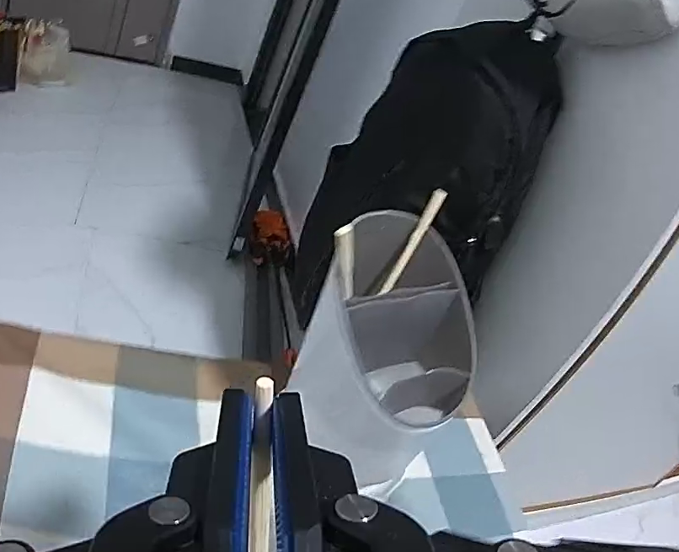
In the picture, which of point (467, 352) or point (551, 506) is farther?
point (551, 506)

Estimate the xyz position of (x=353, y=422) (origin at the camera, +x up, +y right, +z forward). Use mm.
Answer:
(-85, 9, 294)

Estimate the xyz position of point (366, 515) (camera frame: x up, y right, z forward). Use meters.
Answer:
(-0.033, 0.005, 0.068)

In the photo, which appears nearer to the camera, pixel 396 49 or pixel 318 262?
pixel 318 262

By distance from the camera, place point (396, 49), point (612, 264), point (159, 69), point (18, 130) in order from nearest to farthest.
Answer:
point (612, 264) → point (396, 49) → point (18, 130) → point (159, 69)

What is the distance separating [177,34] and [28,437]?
2.309m

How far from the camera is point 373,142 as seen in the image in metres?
0.631

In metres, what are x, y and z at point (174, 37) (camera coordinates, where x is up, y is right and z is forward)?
(1.125, -0.735, 2.161)

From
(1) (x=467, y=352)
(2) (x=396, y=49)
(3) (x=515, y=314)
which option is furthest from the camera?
(2) (x=396, y=49)

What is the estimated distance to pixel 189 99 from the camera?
1.998m

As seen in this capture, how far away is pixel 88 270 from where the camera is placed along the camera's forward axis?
3.280ft

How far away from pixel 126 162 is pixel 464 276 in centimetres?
118.1

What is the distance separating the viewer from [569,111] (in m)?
0.537

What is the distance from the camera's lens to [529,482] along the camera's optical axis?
70.9cm

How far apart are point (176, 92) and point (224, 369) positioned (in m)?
1.909

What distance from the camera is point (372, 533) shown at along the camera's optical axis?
0.213ft

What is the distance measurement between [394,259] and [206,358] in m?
0.174

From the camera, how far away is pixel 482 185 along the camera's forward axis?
0.504 metres

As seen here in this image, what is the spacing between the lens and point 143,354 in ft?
1.242

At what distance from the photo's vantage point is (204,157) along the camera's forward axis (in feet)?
5.318

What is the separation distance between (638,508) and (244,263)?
3.925 ft

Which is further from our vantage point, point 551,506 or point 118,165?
point 118,165

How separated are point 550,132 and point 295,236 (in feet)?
2.676
